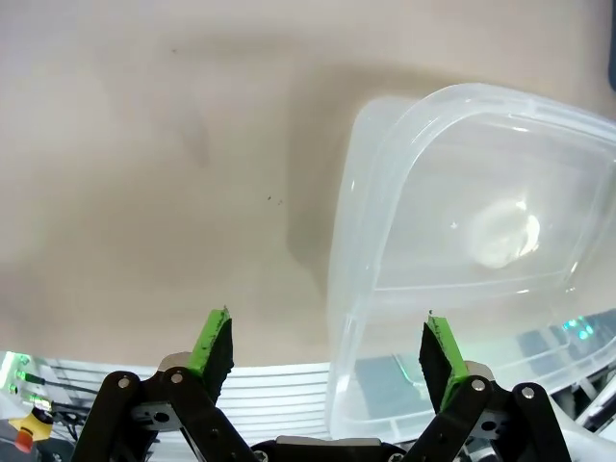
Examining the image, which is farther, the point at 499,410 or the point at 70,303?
the point at 70,303

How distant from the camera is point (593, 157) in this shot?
0.233 metres

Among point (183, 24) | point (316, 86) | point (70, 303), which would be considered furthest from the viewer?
point (70, 303)

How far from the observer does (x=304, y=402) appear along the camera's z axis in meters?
0.565

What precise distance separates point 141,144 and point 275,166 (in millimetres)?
78

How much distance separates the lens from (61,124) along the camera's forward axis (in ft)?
0.517

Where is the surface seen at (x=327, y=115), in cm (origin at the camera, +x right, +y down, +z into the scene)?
(1.1, -6.7, 18.6)

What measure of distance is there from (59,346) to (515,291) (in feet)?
1.396

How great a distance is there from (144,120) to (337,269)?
15.5 centimetres

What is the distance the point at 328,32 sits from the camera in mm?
162

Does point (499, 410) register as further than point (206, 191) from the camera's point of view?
No

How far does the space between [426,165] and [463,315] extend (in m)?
0.161

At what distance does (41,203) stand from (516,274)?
38.5 centimetres

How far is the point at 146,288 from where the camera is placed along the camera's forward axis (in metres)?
0.224

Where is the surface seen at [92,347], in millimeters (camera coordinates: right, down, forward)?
(-181, 94, 245)

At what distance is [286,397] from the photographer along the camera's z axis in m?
0.550

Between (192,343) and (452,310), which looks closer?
(192,343)

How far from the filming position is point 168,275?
0.222m

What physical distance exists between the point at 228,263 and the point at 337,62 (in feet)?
0.461

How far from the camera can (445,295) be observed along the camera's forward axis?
0.911 feet

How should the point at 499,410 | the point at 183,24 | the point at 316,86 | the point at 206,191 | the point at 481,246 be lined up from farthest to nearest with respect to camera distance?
1. the point at 481,246
2. the point at 206,191
3. the point at 316,86
4. the point at 183,24
5. the point at 499,410

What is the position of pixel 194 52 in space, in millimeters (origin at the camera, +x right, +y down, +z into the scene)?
(-58, -94, 156)

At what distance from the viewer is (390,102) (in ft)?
0.613
